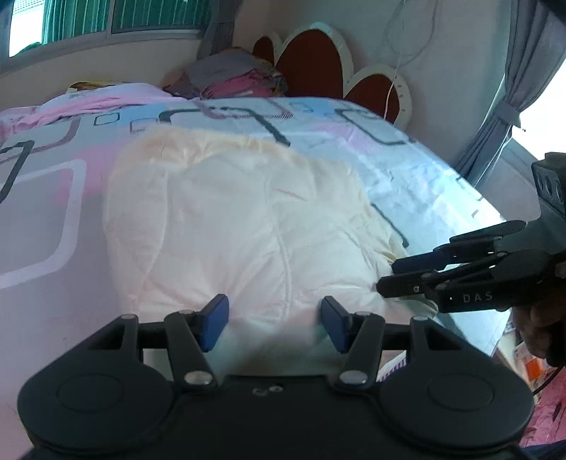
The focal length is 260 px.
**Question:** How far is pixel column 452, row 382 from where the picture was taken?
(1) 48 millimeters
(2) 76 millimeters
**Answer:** 1

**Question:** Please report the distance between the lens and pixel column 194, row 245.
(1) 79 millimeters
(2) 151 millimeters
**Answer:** 2

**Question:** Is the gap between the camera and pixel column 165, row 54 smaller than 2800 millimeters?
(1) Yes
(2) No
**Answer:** 1

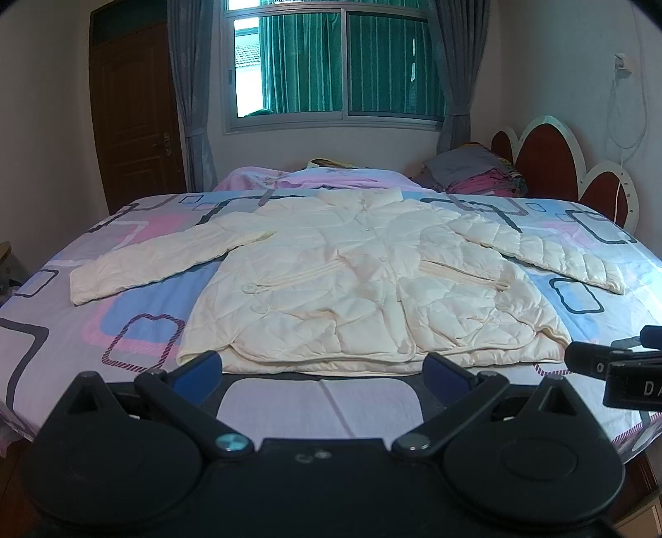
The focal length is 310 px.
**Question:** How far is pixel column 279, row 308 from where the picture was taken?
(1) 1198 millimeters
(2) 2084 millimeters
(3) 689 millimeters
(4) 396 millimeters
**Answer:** 4

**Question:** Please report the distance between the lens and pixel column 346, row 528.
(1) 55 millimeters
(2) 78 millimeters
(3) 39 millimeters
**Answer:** 3

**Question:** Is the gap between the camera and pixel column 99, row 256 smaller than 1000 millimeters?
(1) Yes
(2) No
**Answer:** 1

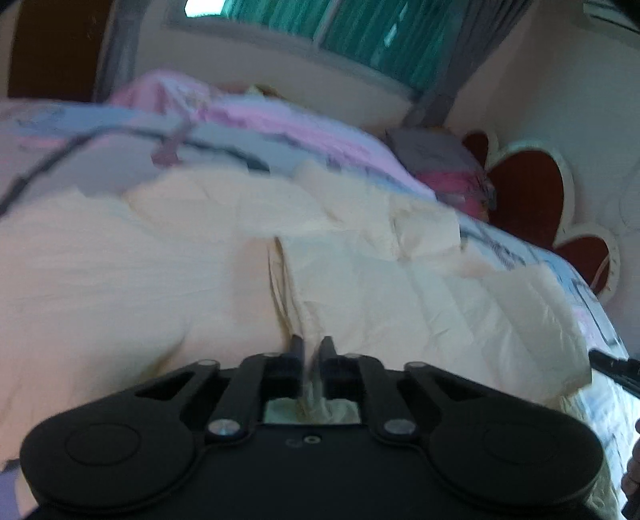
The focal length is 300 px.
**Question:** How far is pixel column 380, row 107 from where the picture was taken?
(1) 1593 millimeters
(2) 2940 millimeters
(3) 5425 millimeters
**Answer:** 1

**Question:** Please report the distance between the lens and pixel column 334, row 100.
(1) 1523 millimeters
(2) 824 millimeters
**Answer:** 1

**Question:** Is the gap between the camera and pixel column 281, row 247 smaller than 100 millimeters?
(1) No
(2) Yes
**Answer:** 1

